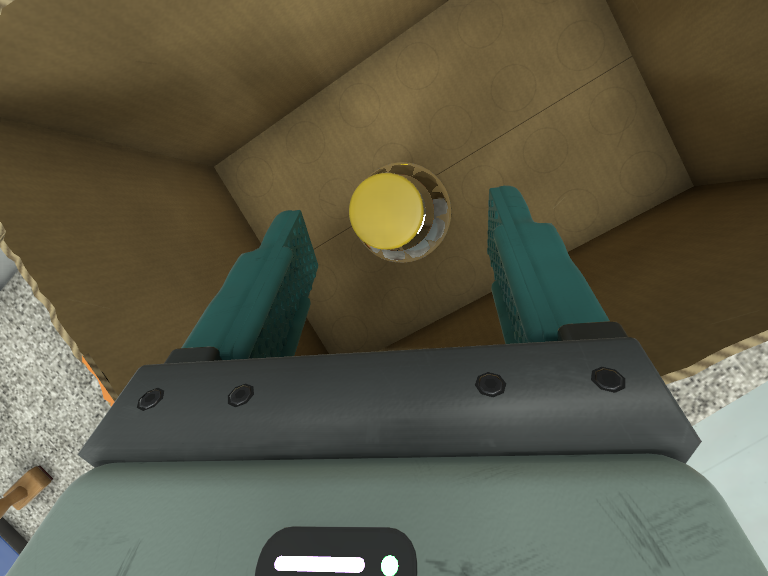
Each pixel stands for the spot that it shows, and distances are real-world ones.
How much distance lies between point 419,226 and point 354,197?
2.9 centimetres

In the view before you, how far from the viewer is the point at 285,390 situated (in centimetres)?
6.6

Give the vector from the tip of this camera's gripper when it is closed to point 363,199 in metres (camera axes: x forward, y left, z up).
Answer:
(0.003, 0.013, 0.013)

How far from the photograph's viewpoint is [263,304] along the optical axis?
10.5 centimetres

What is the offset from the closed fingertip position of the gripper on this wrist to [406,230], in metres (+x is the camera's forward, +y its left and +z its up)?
(0.003, -0.004, 0.000)

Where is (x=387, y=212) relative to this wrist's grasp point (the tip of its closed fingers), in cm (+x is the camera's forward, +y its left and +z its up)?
(0.3, 0.4, 0.8)

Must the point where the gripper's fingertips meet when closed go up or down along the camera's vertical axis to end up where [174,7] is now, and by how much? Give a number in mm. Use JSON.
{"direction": "up", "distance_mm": 123}

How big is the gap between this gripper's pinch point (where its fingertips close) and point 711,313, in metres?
0.145

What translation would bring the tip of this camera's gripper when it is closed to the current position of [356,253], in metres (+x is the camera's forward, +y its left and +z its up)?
(0.239, 0.034, 0.013)

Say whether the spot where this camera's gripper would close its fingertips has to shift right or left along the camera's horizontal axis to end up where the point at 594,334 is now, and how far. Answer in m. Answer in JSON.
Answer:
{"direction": "right", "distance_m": 0.037}

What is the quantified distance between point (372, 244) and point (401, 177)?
0.030m

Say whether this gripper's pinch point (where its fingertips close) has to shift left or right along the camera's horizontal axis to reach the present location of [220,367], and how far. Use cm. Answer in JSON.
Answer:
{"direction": "left", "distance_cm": 3.7}

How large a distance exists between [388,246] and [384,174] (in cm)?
2.9

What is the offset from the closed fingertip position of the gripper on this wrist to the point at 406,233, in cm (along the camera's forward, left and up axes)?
(0.3, -0.4, -0.1)

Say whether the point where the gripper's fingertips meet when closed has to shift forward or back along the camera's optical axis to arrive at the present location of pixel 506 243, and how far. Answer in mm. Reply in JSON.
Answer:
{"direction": "back", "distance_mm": 43}

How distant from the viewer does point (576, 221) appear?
1.178ft

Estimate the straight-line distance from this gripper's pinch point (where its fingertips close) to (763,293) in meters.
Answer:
0.158

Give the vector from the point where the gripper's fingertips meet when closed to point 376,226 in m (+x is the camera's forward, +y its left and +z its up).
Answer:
(0.004, 0.008, 0.002)

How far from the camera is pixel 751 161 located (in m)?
0.273

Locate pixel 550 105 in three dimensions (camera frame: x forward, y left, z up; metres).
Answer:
(0.343, -0.153, 0.167)
